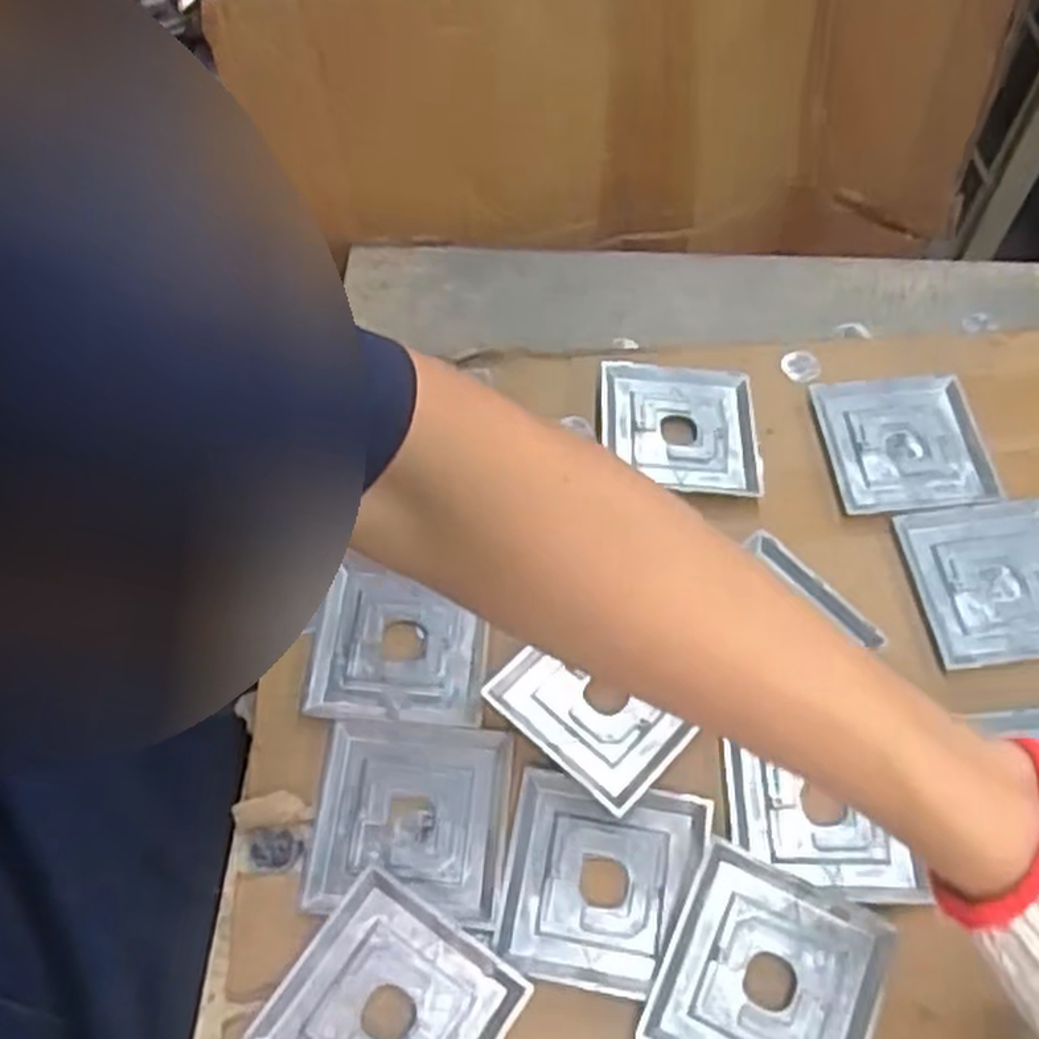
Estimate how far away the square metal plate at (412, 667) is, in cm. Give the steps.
Edge pixels: (313, 641), (486, 641)
True span ≈ 9.3 cm
Span in the image = 486 - 313 = 173 px
Focal length ≈ 960 px
Distance = focal length * true span / span in the image = 960 * 9.3 / 173 = 51.6 cm
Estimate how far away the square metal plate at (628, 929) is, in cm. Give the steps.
Edge pixels: (653, 790), (615, 996)
True span ≈ 9.7 cm
Span in the image = sqrt((653 - 615)^2 + (996 - 790)^2) = 209 px
Distance = focal length * true span / span in the image = 960 * 9.7 / 209 = 44.6 cm
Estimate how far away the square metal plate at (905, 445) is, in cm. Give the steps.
Edge pixels: (809, 387), (1001, 496)
True span ≈ 13.0 cm
Span in the image = sqrt((1001 - 809)^2 + (496 - 387)^2) = 221 px
Distance = focal length * true span / span in the image = 960 * 13.0 / 221 = 56.5 cm
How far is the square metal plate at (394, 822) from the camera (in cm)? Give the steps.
Edge pixels: (487, 730), (466, 929)
True span ≈ 9.6 cm
Span in the image = sqrt((487 - 466)^2 + (929 - 730)^2) = 200 px
Distance = focal length * true span / span in the image = 960 * 9.6 / 200 = 46.1 cm
